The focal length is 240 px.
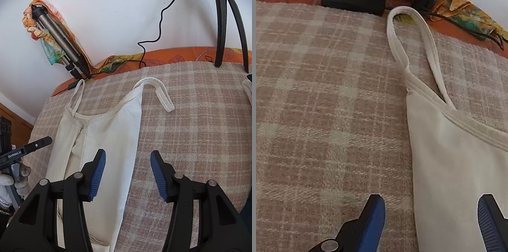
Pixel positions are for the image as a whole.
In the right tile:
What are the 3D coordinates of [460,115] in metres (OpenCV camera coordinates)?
(0.055, -0.008, 0.164)

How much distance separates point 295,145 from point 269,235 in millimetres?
56

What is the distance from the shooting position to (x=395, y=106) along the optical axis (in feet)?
0.567

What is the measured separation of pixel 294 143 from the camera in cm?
14.1

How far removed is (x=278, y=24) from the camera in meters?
0.190

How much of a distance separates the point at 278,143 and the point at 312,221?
0.051 metres

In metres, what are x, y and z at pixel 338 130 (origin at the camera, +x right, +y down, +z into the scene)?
(-0.029, 0.003, 0.152)

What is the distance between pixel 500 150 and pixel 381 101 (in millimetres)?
95

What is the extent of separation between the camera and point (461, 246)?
0.385 feet

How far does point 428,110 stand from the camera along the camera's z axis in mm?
160

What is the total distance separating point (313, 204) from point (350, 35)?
0.481 ft

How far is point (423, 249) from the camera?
119mm

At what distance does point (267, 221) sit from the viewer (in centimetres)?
11.3

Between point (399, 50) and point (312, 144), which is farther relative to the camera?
point (399, 50)

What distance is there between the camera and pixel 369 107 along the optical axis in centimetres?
16.7

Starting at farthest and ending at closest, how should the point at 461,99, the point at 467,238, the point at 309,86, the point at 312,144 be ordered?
1. the point at 461,99
2. the point at 309,86
3. the point at 312,144
4. the point at 467,238

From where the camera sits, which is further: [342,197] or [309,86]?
[309,86]

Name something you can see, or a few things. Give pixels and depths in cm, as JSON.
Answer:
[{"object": "checked blanket", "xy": [262, 122], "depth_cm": 14.2}]
